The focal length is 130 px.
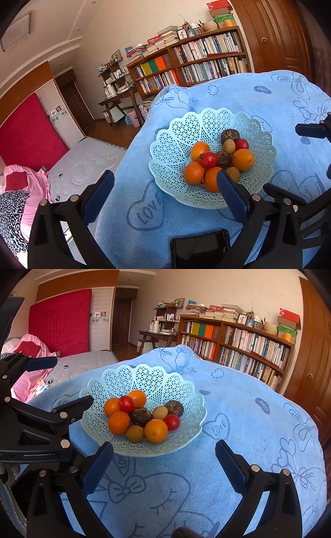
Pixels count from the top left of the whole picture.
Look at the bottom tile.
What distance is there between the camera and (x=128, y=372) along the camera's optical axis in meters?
0.275

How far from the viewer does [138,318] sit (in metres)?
3.734

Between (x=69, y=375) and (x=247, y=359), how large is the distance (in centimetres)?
191.6

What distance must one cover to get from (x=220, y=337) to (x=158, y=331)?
4.686ft

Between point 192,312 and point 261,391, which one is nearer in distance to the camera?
point 261,391

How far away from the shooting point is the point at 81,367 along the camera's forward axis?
1.301m

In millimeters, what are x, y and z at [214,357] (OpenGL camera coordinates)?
(599, 574, -1378)

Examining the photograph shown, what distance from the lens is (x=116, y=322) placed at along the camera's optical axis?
4.326m

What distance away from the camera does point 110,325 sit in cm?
277.7

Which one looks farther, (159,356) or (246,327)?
(246,327)

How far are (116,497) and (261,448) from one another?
27.6cm

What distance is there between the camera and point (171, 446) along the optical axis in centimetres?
17.4

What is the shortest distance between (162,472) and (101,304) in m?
3.830

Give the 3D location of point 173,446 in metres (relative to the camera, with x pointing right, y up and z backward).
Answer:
(0.012, -0.056, -0.165)

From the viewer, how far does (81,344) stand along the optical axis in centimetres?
235.7

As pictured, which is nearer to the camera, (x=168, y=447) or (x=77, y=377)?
(x=168, y=447)

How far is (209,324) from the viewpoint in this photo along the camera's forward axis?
1368 mm
